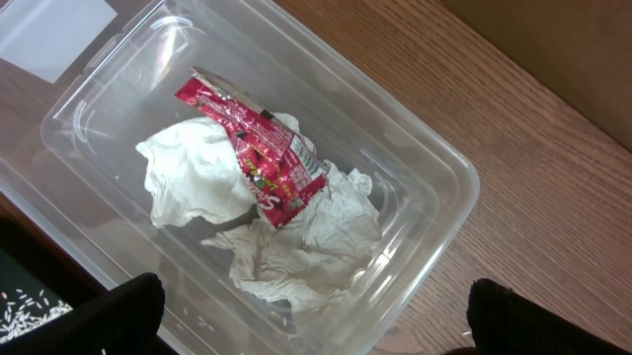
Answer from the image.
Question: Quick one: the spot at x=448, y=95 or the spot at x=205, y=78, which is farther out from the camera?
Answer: The spot at x=448, y=95

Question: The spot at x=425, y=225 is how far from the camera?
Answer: About 280 mm

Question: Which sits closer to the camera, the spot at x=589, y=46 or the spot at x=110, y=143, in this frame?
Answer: The spot at x=589, y=46

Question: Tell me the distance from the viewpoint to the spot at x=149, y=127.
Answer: About 291 mm

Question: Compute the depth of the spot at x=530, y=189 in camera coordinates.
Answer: About 286 mm

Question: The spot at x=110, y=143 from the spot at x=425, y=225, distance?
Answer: About 292 mm

